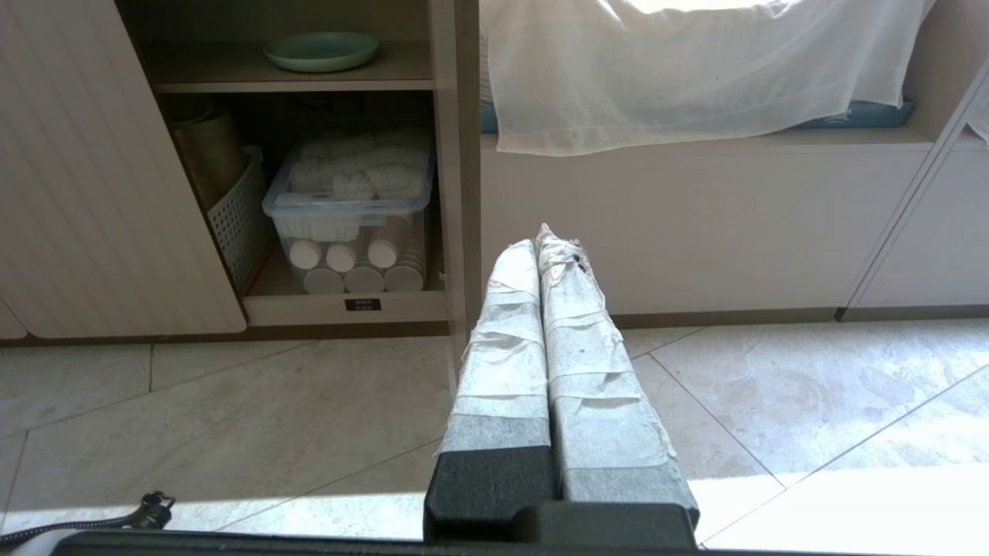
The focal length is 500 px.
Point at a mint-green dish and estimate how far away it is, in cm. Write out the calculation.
Position in the image: (300, 59)
Edge pixels: (264, 52), (377, 52)
Apparent span = 377 - 264 = 113 px
True span ≈ 20.7 cm
Distance = focal length × true span / apparent span = 500 × 20.7 / 113 = 91.6 cm
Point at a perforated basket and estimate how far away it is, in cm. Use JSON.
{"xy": [238, 221], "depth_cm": 99.9}
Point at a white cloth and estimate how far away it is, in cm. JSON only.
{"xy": [623, 72], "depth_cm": 78.4}
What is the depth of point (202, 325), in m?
0.968
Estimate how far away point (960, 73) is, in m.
0.794
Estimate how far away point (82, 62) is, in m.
0.653
